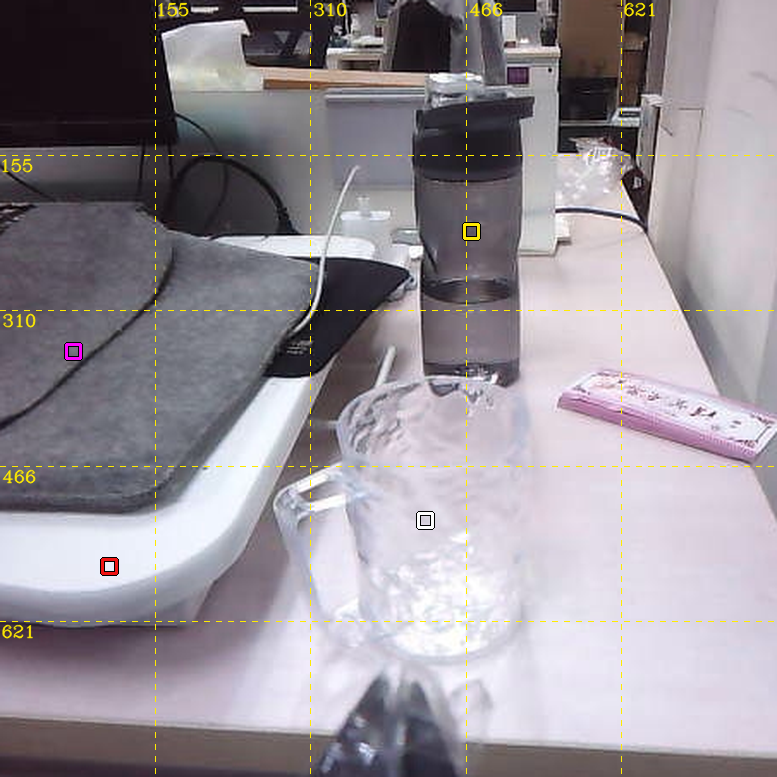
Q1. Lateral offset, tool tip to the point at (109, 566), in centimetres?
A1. left 12.7 cm

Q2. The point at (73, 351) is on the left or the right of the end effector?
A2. left

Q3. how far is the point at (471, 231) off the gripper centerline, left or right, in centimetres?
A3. right 0.8 cm

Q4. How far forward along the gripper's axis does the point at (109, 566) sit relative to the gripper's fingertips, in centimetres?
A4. 16.0 cm

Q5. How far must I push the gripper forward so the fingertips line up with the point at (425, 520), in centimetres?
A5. 17.1 cm

